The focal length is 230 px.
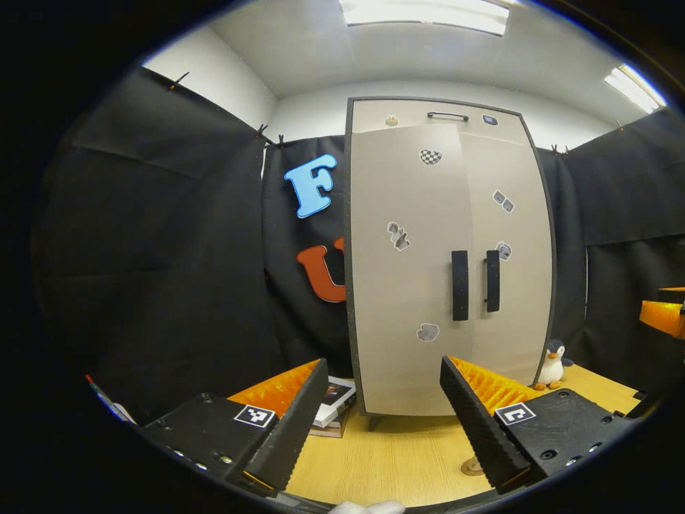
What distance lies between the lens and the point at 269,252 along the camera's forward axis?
3.485ft

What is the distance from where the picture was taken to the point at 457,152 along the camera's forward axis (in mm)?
363

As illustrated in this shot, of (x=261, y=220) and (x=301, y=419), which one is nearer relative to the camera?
(x=301, y=419)

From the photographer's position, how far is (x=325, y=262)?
1.052 metres

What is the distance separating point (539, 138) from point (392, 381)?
1.938 meters

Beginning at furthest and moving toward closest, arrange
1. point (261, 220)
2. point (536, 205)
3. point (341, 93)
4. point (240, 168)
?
point (341, 93) > point (261, 220) > point (240, 168) > point (536, 205)

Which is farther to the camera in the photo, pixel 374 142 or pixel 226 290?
pixel 226 290

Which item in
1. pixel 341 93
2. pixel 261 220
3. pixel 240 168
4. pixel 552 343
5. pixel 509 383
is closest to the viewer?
pixel 509 383

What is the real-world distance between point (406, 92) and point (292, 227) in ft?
4.698

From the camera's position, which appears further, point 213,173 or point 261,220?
point 261,220

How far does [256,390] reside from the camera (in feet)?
0.298

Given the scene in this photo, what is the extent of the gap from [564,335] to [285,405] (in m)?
1.478

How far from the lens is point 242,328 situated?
2.732 ft

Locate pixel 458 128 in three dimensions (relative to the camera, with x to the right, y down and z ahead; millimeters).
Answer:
(261, -358, 409)

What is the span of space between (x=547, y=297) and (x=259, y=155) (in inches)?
49.73

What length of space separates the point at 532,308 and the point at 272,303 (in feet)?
3.502

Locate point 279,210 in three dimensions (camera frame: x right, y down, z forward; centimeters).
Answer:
(-31.5, -25.5, 105.6)

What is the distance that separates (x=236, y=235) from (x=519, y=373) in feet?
3.571

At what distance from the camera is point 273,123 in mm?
1421

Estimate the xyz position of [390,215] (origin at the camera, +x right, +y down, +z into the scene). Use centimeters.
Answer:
(8.9, -8.8, 41.2)

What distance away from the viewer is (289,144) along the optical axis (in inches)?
41.21

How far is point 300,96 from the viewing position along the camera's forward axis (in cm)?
138.9

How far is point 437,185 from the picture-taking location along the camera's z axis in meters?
0.382
